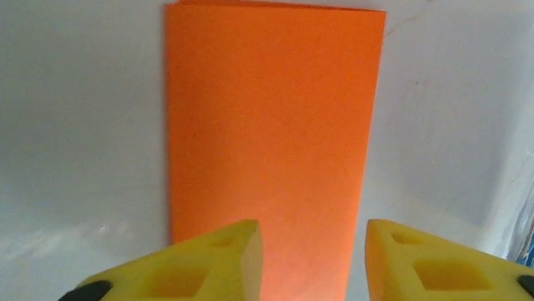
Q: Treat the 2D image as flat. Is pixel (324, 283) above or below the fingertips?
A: below
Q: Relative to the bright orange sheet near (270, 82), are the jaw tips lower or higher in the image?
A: lower
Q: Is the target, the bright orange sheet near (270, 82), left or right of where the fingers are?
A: left
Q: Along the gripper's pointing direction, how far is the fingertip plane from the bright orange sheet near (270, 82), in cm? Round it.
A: 6
